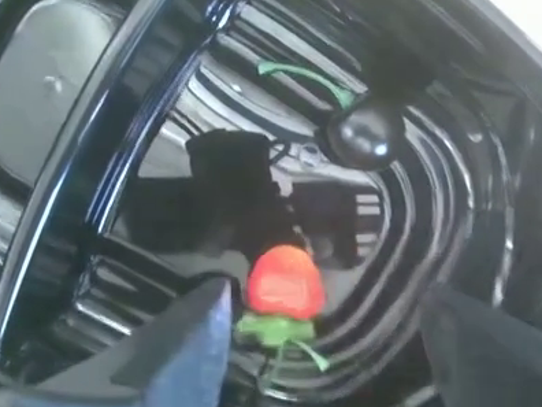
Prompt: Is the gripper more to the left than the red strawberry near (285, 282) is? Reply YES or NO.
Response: NO.

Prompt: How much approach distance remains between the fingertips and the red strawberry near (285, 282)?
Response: Close to 0.038m.

